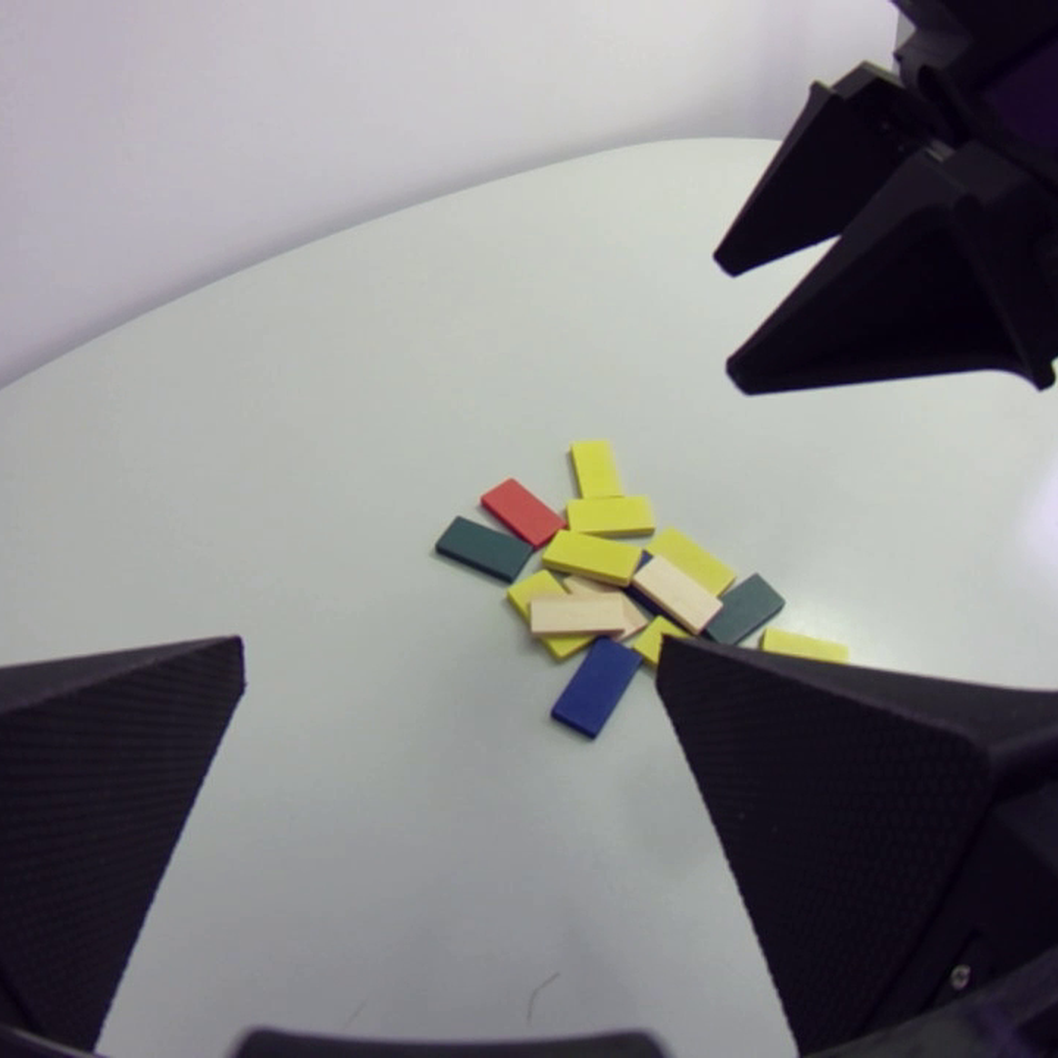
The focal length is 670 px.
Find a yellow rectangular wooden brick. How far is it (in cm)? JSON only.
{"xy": [614, 516], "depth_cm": 32.0}
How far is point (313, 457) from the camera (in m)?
0.378
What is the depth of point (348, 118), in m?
0.552
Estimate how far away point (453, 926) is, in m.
0.200
